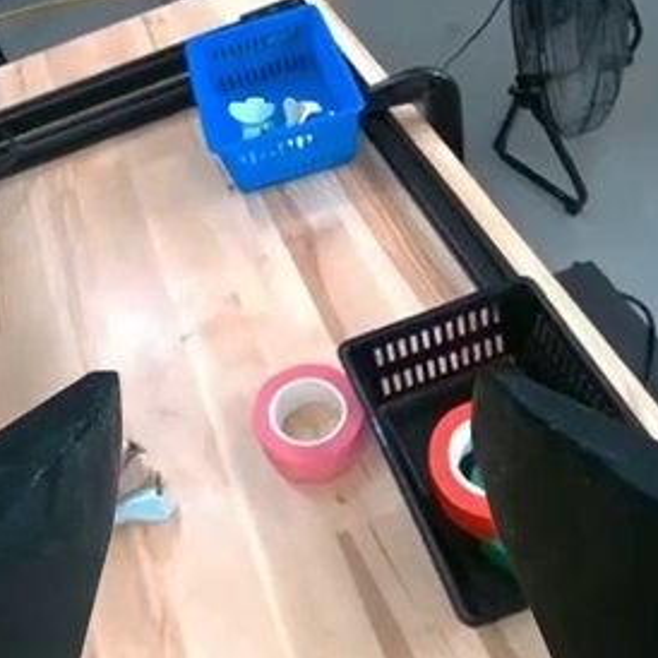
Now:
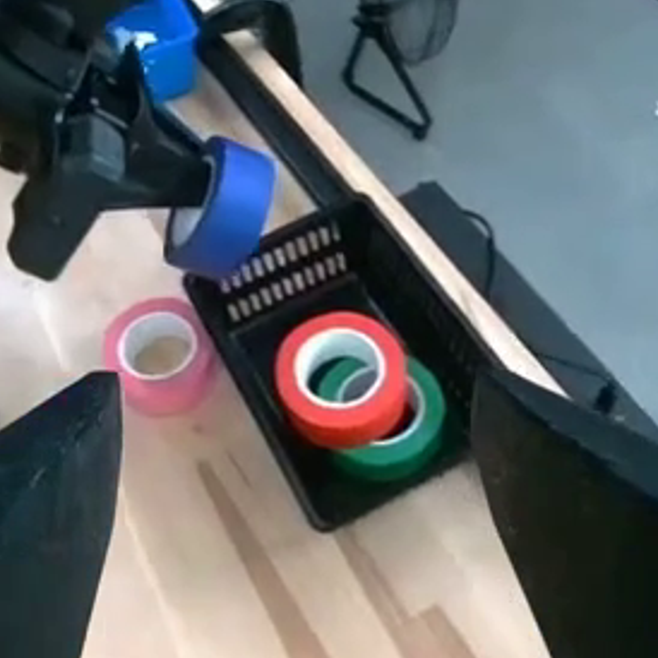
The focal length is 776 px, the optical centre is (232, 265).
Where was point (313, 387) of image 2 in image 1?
[465, 472]
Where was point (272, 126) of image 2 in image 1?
[433, 200]
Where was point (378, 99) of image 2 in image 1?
[531, 170]
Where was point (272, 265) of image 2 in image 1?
[429, 342]
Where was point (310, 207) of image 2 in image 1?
[470, 287]
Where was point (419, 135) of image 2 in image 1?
[572, 210]
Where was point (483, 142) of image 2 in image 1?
[644, 221]
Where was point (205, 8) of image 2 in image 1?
[371, 81]
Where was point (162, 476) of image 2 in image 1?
[303, 544]
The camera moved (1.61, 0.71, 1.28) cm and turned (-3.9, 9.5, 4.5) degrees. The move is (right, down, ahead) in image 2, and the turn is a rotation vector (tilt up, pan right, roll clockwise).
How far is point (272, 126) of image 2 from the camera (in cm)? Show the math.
Same point in image 1: (433, 200)
Lens distortion: small
With the camera's turn undone = (433, 200) rotated by (3.9, -9.5, -4.5) degrees = (294, 139)
Parallax in x = 294 - 272 = 22 px
Pixels from centre = 294 - 232 = 62 px
Depth = (focal length · move right - pixels from centre · move ahead) / parallax = (776 · 1.61 - 62 · 1.28) / 22 = (1249.36 - 79.36) / 22 = 1170 / 22 = 53.2 cm
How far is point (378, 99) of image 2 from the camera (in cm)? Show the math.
Same point in image 1: (531, 170)
Lens distortion: small
With the camera's turn undone = (531, 170) rotated by (3.9, -9.5, -4.5) degrees = (384, 104)
Parallax in x = 384 - 378 = 6 px, too small to triangulate
Depth ≈ 175.0 cm
